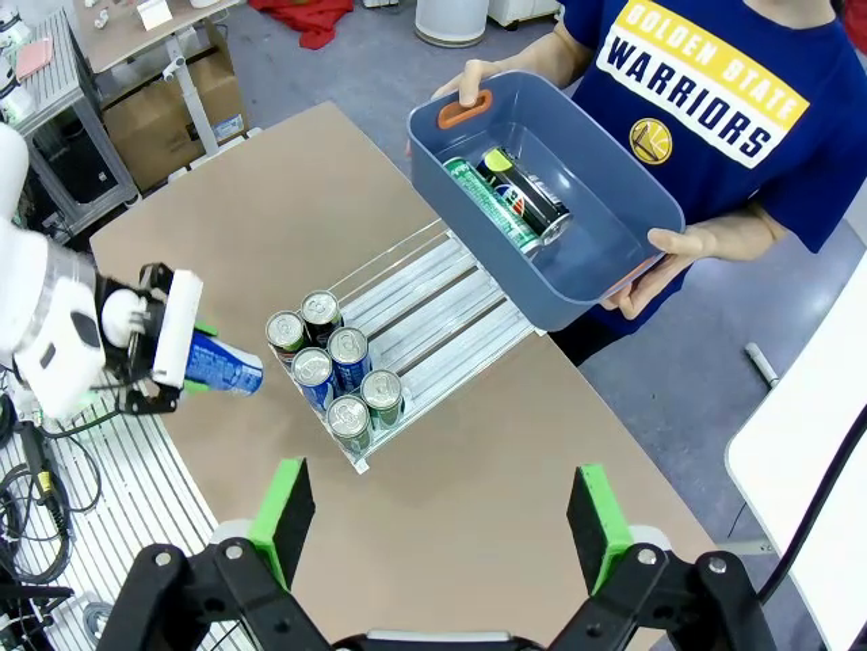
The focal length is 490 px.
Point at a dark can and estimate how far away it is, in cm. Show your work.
Position in the image: (320, 311)
Edges: (308, 325), (339, 310)
Span in the image = √((339 - 308)² + (325 - 310)²) = 34 px
Actual span ≈ 4.5 cm
Depth = focal length · actual span / span in the image = 490 · 4.5 / 34 = 64.9 cm
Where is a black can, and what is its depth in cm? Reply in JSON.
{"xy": [524, 193], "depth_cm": 53.5}
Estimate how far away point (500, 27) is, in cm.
245.6
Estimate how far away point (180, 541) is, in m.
0.739
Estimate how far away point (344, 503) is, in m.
0.669
